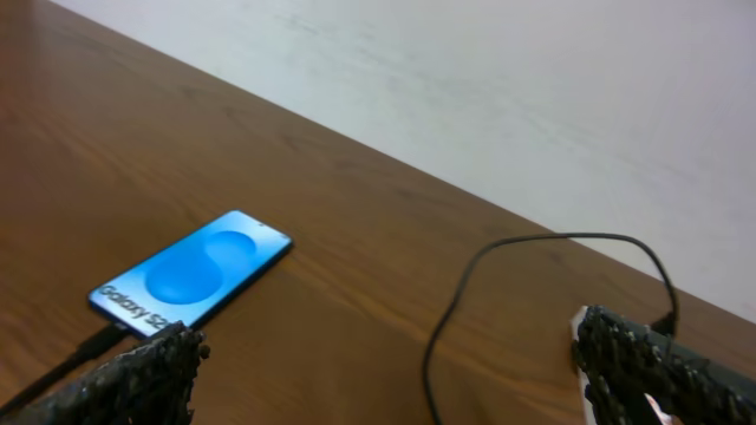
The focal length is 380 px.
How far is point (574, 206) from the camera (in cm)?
56.9
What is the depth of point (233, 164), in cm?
48.5
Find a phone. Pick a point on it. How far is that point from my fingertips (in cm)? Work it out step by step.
Where the fingertips would meet: pixel (373, 351), depth ≈ 9.5 cm
Phone: pixel (177, 288), depth ≈ 29.1 cm
Ahead = object depth - fingertip depth = 29.1 - 9.5 = 19.6 cm
Right of the fingertips ≈ -15.0 cm
Down from the fingertips ≈ 2.5 cm
Straight-line distance = √(ahead² + right² + down²) = √(19.6² + (-15.0)² + 2.5²) = 24.8 cm
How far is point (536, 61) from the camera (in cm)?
51.5
